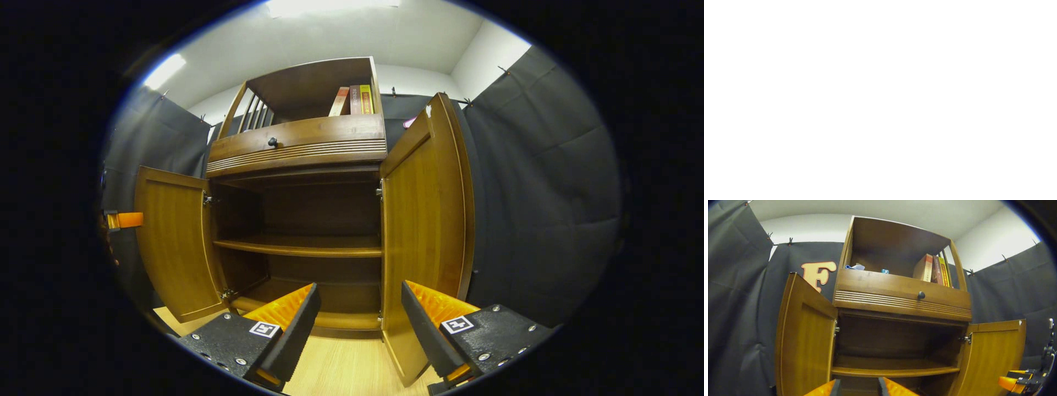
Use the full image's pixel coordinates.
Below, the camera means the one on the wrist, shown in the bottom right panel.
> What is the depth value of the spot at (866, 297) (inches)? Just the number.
14.7
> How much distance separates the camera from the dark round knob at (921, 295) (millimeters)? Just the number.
406
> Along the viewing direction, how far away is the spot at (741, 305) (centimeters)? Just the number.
47.0
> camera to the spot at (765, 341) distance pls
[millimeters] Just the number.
585
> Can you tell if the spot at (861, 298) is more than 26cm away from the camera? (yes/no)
yes
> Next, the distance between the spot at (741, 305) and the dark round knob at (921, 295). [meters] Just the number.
0.913
